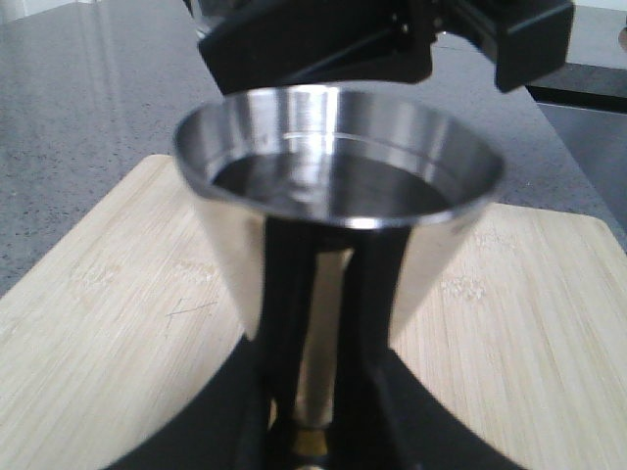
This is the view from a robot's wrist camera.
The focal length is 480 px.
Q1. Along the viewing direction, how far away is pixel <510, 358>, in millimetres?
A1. That's 188 millimetres.

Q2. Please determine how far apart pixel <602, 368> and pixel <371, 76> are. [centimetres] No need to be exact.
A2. They're about 14 centimetres apart.

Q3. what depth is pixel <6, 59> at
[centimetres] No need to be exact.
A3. It's roughly 48 centimetres from the lens.

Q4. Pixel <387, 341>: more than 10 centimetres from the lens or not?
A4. No

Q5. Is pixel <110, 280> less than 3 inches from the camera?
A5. No

